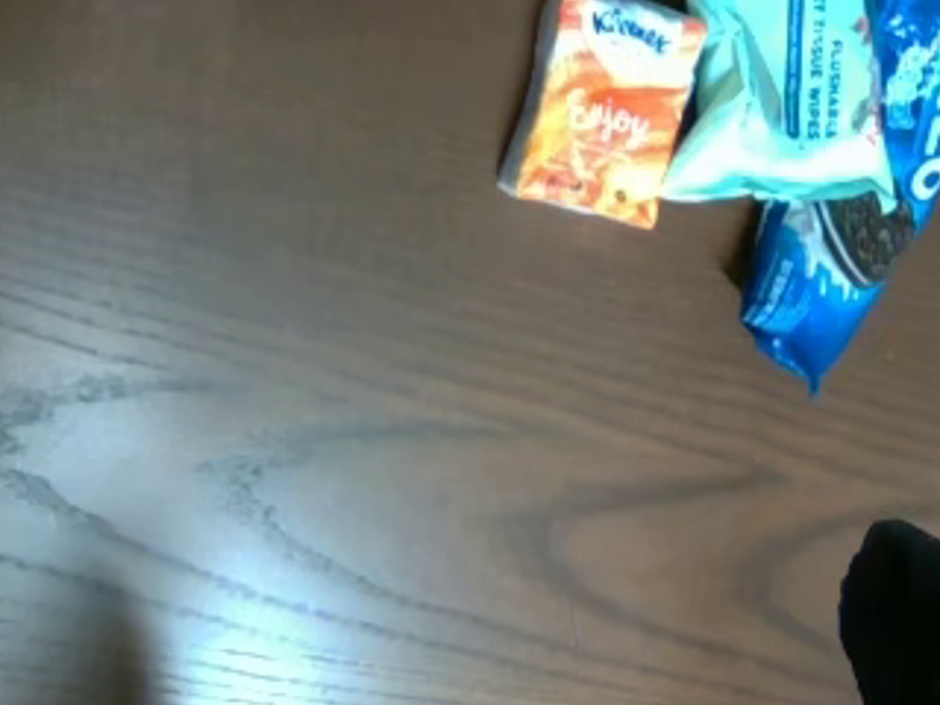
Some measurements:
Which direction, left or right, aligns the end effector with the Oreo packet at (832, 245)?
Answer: right
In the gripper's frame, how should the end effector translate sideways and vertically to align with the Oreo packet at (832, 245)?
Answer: right 156 millimetres, down 77 millimetres
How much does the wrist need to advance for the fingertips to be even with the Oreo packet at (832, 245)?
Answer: 228 millimetres
